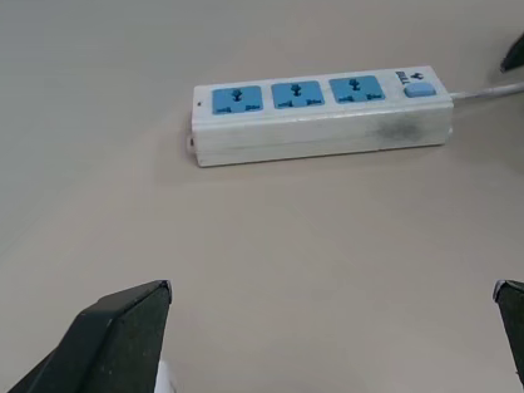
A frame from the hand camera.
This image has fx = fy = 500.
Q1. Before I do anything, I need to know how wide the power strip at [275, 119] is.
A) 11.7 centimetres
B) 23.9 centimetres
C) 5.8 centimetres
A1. C)

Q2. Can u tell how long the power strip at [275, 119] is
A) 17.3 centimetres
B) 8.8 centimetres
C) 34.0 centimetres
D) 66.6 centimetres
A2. A)

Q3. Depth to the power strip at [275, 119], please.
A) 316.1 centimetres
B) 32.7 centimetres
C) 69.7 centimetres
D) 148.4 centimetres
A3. B)

